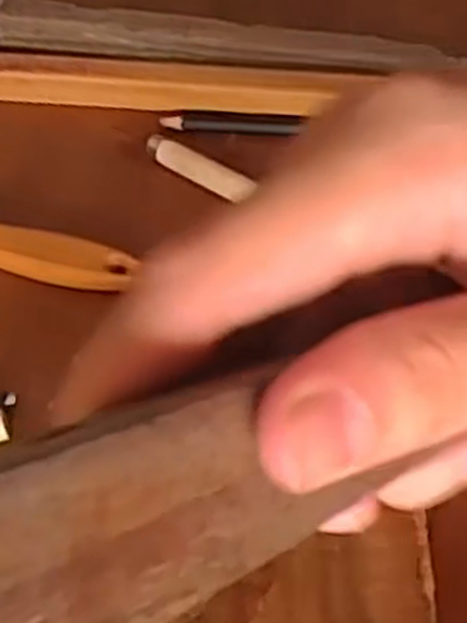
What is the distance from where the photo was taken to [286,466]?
0.123 meters

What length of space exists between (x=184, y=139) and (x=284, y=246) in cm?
29.7

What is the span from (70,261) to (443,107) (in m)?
0.257

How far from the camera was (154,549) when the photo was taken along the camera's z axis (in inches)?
4.45

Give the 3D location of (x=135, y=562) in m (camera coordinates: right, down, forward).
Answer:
(-0.012, 0.031, 0.111)

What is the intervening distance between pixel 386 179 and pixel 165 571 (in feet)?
0.221

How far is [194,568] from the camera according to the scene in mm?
117

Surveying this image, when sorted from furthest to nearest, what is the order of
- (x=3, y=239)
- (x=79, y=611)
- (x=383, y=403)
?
(x=3, y=239), (x=383, y=403), (x=79, y=611)

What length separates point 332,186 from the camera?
0.140 meters

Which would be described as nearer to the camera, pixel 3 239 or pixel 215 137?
pixel 3 239

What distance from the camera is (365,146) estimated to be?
0.140m

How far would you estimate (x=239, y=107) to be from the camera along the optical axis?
0.438m

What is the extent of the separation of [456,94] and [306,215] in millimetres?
30

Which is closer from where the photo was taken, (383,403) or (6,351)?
(383,403)

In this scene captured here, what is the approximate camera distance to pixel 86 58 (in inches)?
18.01

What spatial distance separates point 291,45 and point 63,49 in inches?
4.64

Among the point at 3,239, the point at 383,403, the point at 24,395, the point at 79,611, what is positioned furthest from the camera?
the point at 3,239

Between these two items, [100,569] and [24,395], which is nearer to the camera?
[100,569]

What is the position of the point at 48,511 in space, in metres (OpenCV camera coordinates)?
(-0.022, 0.023, 0.103)

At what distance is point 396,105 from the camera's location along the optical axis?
0.142 metres

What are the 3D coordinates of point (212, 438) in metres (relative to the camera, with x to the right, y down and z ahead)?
(-0.003, 0.018, 0.123)

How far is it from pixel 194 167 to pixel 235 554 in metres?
0.307

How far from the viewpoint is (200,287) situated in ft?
0.448
